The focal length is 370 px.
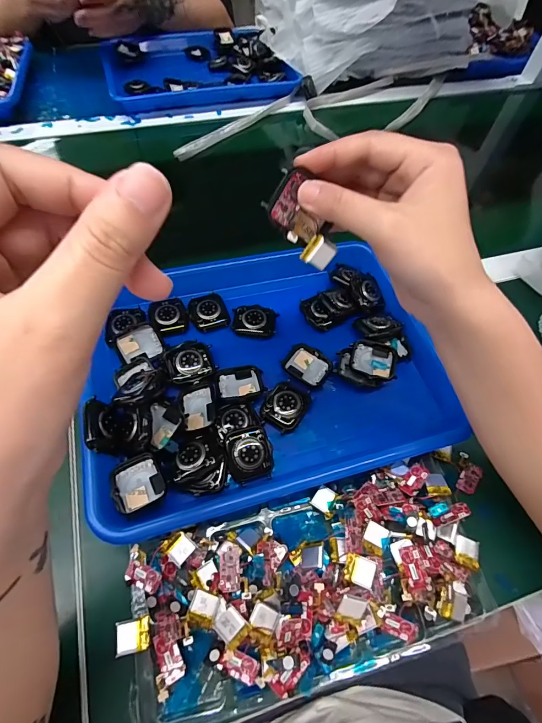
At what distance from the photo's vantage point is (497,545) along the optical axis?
0.994 ft

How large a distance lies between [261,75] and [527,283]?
1.898 ft

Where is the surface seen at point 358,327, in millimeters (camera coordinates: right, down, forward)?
(89, -35, 378)

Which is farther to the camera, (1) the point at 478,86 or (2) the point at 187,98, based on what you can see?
(1) the point at 478,86

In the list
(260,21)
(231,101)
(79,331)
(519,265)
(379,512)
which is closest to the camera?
(79,331)

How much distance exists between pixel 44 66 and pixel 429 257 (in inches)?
33.80

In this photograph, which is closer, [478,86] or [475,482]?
[475,482]

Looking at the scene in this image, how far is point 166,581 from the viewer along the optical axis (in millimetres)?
277

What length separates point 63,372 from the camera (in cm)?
9.6

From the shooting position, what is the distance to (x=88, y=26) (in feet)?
1.977

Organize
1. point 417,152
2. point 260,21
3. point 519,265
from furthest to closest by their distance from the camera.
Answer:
point 260,21 → point 519,265 → point 417,152

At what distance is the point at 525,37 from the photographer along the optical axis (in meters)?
0.739

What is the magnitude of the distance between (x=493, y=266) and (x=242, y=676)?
49.6 cm

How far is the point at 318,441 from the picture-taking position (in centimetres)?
32.8

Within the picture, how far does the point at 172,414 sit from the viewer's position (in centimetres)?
31.6

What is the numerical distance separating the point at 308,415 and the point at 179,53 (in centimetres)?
76.9

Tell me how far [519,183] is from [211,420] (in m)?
1.027

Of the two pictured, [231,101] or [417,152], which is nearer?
[417,152]

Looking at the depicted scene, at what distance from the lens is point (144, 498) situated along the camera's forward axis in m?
0.283

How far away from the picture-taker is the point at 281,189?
21.6cm

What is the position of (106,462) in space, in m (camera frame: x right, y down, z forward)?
(-0.129, 0.079, 0.290)

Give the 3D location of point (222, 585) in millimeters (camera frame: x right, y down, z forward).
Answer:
(-34, 158, 262)
